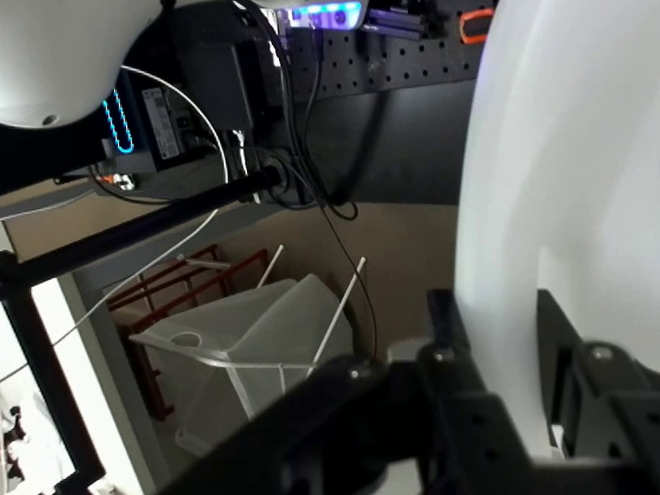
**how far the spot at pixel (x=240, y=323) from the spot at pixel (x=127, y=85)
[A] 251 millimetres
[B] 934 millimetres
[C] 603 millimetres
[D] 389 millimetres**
[B] 934 millimetres

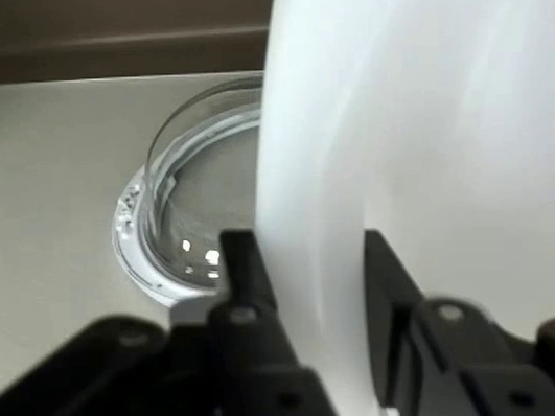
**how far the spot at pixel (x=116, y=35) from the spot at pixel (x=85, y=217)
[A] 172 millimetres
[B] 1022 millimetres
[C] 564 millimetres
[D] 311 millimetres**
[C] 564 millimetres

